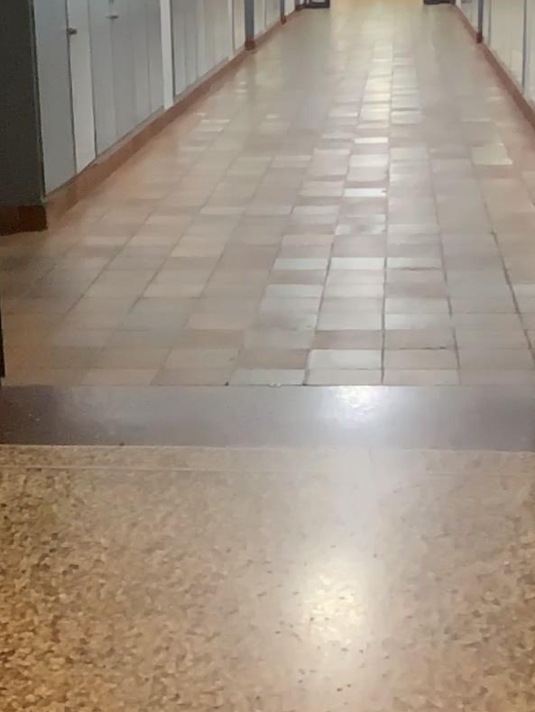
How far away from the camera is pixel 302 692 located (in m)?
2.83

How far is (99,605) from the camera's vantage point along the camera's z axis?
3204 mm

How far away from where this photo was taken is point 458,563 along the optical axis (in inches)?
133

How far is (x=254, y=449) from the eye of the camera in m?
4.10

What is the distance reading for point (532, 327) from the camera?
5002 mm

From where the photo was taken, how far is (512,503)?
3.69 meters
